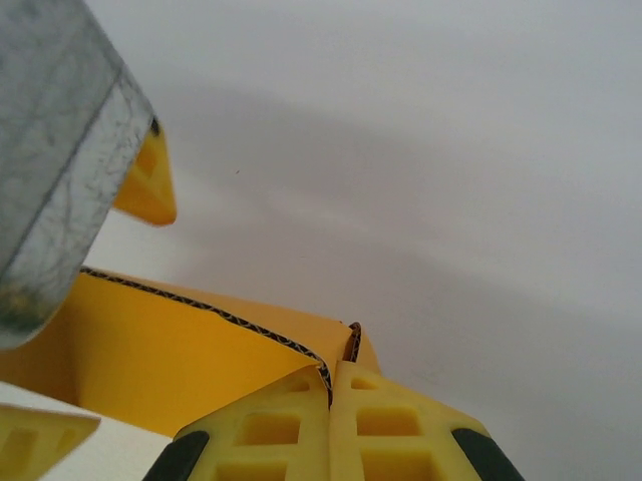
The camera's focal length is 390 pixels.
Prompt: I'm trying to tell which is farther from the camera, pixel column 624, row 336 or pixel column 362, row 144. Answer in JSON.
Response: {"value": "pixel column 362, row 144"}

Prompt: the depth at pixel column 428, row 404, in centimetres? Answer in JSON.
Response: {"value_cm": 7.3}

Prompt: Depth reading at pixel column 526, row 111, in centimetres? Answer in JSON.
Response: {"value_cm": 26.9}

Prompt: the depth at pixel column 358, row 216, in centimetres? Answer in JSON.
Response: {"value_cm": 24.8}

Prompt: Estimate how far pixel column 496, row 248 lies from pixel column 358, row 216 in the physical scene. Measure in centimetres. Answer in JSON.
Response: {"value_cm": 8.3}

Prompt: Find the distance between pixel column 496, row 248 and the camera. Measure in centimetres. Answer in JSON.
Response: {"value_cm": 22.3}

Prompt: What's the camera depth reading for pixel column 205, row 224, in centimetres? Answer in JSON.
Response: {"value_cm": 26.3}

